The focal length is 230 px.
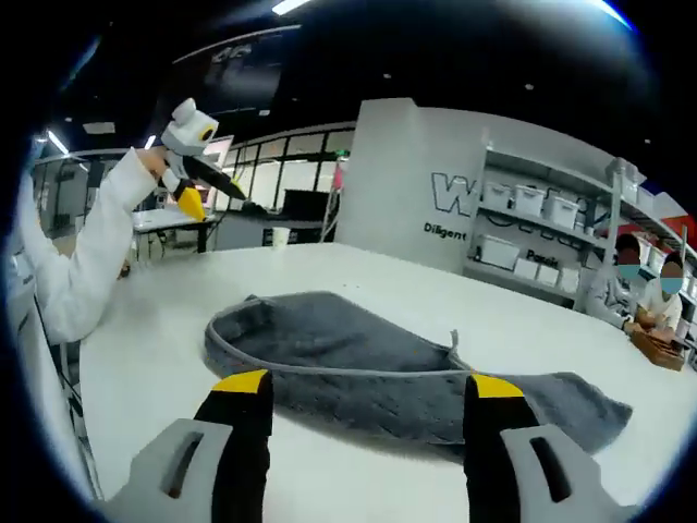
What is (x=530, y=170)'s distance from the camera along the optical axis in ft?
5.682

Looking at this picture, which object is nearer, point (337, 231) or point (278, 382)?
point (278, 382)

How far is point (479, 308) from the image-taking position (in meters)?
0.590

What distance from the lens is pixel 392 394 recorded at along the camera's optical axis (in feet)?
0.657

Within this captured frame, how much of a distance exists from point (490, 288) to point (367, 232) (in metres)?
2.206

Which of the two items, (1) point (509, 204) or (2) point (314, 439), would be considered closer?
(2) point (314, 439)

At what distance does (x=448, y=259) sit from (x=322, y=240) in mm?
1606

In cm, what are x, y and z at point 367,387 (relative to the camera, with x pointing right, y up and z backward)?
(0.5, -11.5, -21.0)

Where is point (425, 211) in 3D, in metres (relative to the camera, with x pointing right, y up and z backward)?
(0.759, 0.722, -2.636)

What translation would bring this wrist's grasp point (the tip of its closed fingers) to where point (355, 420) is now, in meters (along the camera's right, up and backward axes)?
(-0.017, -0.073, -0.043)

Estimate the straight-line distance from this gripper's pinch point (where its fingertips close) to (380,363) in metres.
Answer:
0.174

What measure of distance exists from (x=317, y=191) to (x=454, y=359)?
3984mm

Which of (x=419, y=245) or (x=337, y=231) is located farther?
(x=337, y=231)

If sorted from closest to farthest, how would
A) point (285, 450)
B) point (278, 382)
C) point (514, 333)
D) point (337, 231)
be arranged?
point (285, 450) < point (278, 382) < point (514, 333) < point (337, 231)

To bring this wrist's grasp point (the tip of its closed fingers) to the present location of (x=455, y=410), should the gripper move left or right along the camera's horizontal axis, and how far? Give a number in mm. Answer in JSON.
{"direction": "right", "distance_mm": 77}

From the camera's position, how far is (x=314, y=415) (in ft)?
0.585

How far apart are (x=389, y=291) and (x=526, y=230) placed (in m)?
2.382

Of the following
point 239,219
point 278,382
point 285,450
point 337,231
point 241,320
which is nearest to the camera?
point 285,450

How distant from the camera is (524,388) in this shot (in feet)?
0.780

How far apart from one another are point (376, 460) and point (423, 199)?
2.778 meters

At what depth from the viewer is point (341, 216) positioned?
3014 millimetres

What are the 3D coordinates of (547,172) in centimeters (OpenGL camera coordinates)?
(183.8, 98.7, -157.4)

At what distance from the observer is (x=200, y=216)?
0.222m

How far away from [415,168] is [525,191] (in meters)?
1.405

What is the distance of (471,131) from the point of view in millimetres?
2201

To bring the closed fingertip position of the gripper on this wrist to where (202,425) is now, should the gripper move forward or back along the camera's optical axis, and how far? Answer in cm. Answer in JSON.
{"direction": "back", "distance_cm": 6.3}

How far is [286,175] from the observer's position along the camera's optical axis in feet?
13.630
